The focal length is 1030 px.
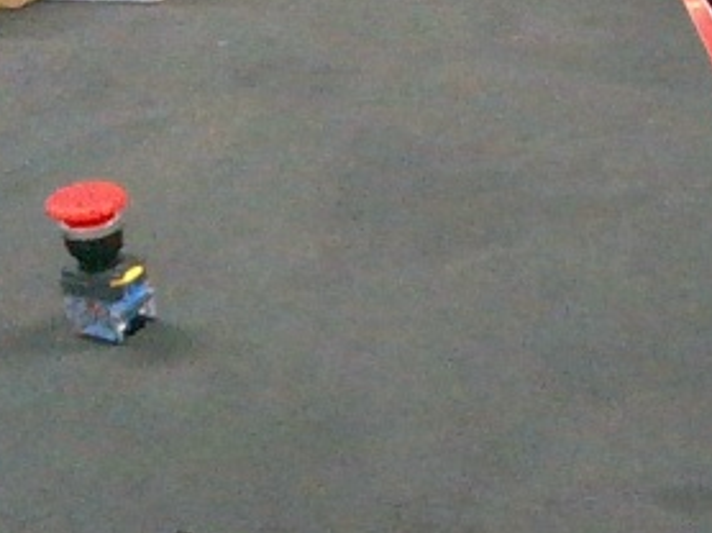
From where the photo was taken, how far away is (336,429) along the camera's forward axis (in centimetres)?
49.2

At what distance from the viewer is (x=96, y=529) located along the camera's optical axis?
0.442m

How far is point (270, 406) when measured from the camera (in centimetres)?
51.2

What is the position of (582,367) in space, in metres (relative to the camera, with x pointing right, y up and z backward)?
(0.118, -0.053, -0.525)

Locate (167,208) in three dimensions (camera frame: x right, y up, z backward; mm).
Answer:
(-127, 39, -742)

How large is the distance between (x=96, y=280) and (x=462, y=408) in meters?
0.203

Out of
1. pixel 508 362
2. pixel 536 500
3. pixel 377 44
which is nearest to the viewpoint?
pixel 536 500

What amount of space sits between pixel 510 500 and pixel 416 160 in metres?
0.412

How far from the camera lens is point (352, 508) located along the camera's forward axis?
17.28 inches

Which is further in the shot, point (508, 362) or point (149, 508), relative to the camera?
point (508, 362)

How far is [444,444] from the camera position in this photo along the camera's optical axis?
0.475m

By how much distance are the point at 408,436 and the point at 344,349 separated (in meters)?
0.087

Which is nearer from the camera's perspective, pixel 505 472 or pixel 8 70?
pixel 505 472

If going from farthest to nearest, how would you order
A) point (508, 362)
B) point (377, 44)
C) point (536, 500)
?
point (377, 44) → point (508, 362) → point (536, 500)

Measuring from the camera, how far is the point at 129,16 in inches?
47.96

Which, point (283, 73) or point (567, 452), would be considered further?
point (283, 73)

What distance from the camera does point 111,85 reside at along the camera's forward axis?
1.000 metres

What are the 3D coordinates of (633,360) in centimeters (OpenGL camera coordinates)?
(14.6, -5.0, -52.9)

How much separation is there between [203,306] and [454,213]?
194mm

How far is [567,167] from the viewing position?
0.773 metres

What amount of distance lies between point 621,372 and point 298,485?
0.177m

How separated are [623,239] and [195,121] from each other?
406 millimetres

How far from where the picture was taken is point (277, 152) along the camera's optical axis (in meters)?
0.829
